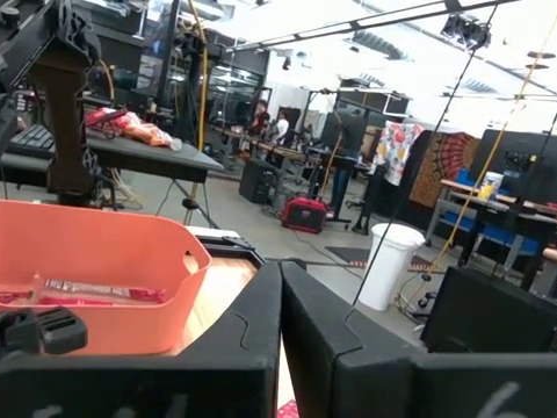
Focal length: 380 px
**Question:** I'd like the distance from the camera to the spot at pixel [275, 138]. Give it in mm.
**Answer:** About 5194 mm

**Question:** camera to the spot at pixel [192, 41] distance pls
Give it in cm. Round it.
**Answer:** About 122 cm

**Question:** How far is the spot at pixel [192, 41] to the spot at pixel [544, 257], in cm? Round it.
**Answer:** About 236 cm

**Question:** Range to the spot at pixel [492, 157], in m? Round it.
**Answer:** About 2.78 m

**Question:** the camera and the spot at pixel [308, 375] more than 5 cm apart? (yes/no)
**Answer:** Yes

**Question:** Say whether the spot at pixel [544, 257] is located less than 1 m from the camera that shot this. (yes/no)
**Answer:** No

